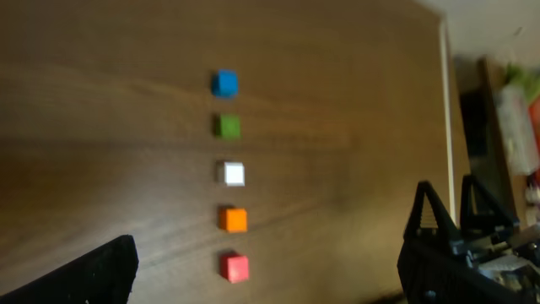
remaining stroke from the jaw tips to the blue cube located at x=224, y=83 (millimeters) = 295
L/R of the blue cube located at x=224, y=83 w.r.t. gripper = left
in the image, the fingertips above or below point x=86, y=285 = above
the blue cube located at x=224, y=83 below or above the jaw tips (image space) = above
